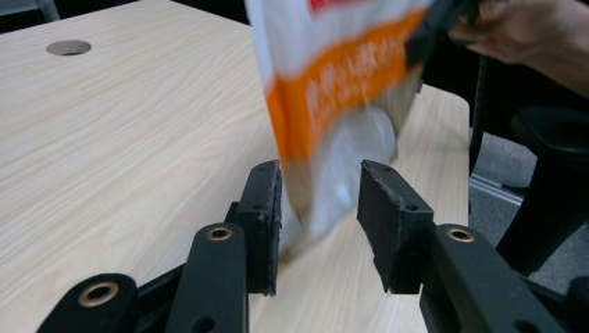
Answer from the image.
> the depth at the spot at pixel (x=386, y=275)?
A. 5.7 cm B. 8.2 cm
B.
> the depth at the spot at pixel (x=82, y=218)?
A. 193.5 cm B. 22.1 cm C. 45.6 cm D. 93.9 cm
B.
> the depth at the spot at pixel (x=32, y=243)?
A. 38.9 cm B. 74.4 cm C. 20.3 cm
C.
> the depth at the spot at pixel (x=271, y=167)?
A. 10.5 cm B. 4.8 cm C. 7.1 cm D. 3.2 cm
A.
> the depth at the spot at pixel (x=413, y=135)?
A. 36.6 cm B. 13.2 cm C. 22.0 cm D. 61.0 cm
A.
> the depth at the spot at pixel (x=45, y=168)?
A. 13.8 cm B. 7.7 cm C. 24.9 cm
C.
